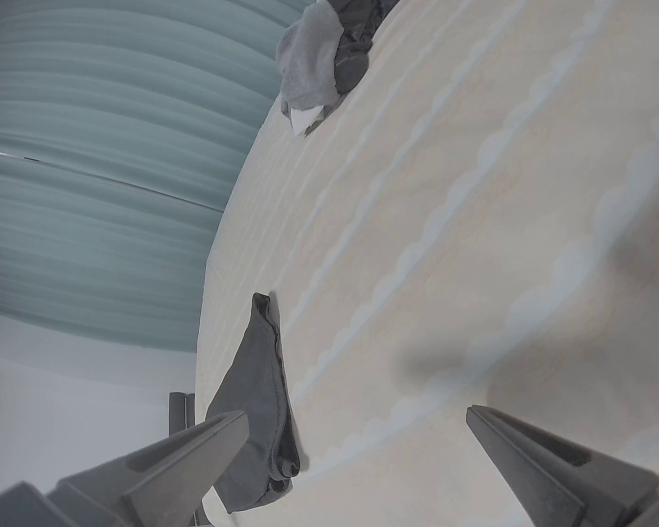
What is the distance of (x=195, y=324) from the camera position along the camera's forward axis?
211.5 cm

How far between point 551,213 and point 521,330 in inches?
2.19

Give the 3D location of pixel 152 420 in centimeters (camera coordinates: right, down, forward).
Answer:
(-173.7, 142.0, 171.2)

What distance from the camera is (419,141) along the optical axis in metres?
0.170

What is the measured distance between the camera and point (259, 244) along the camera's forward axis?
45.4 cm

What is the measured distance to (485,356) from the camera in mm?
93

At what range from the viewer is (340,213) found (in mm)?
235

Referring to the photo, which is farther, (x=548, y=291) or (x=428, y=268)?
(x=428, y=268)

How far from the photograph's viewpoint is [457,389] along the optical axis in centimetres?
9.8

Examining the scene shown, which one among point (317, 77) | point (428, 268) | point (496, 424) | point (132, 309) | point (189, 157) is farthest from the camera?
point (132, 309)

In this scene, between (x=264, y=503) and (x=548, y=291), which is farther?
(x=264, y=503)

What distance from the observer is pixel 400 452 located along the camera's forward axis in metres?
0.110

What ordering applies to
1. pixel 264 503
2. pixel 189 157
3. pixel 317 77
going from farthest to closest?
pixel 189 157
pixel 317 77
pixel 264 503

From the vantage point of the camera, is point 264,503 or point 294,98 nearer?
point 264,503

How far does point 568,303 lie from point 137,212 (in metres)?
1.951

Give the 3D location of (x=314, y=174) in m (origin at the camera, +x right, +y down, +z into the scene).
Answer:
(-0.021, -0.120, 0.319)

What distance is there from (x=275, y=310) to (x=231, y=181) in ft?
4.758

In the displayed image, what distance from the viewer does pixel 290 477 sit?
18.5cm

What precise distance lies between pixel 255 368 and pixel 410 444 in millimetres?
234

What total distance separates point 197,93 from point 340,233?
1.512 m

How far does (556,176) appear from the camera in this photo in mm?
83

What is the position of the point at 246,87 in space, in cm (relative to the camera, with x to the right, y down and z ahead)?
(-48.3, -100.8, 120.3)

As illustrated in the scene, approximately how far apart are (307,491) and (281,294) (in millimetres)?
226
